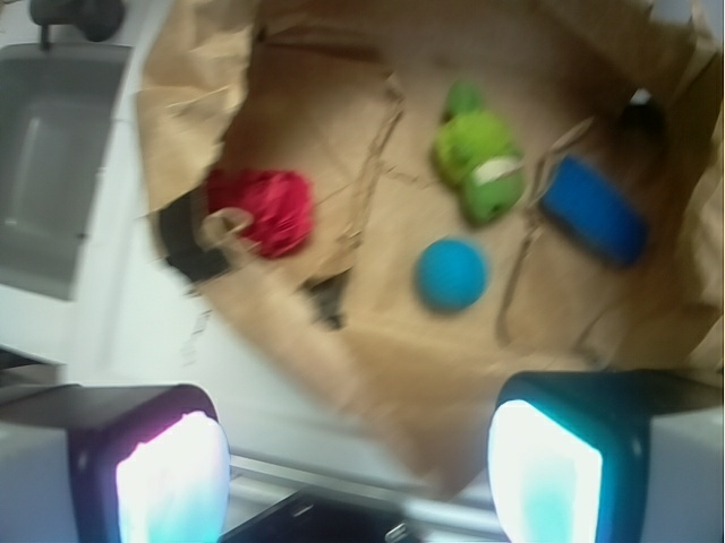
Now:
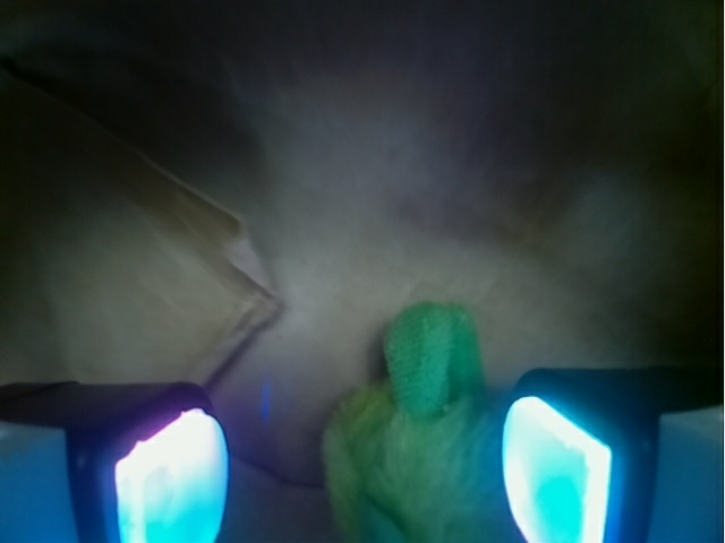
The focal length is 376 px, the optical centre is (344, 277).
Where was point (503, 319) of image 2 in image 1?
[490, 97]
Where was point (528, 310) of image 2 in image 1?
[499, 90]
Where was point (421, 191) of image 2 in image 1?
[444, 53]
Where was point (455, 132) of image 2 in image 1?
[451, 25]
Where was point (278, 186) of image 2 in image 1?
[388, 66]
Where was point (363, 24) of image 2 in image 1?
out of view
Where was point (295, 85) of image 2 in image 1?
[389, 24]
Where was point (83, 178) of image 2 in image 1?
[315, 81]
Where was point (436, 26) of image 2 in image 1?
out of view
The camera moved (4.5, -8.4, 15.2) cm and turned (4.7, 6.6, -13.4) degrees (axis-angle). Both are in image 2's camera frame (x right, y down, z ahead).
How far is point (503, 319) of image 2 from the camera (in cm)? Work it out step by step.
Match in image 1: (490, 97)
Lens distortion: small
Without the rotation = (490, 97) rotated by (-4.7, -6.6, 13.4) degrees = (470, 170)
Disparity in y = 170 - 319 = -149 px
Pixels from centre = 170 - 277 = -107 px
Depth = (focal length * move down - pixels from centre * move ahead) / disparity = (376 * (-8.4) - (-107) * 15.2) / (-149) = (-3158.4 - (-1626.4)) / (-149) = -1532 / (-149) = 10.3 cm
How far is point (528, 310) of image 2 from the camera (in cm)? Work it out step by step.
Match in image 1: (499, 90)
Lens distortion: small
Without the rotation = (499, 90) rotated by (-4.7, -6.6, 13.4) degrees = (479, 167)
Disparity in y = 167 - 310 = -143 px
Pixels from centre = 167 - 277 = -110 px
Depth = (focal length * move down - pixels from centre * move ahead) / disparity = (376 * (-8.4) - (-110) * 15.2) / (-143) = (-3158.4 - (-1672)) / (-143) = -1486.4 / (-143) = 10.4 cm
